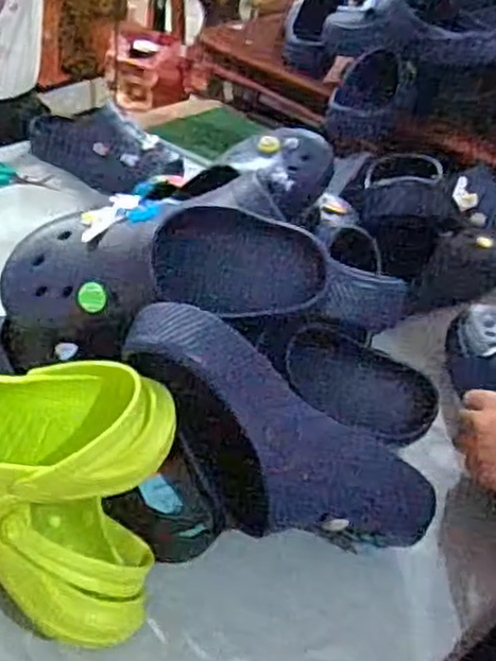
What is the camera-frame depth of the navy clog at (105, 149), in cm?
113.0
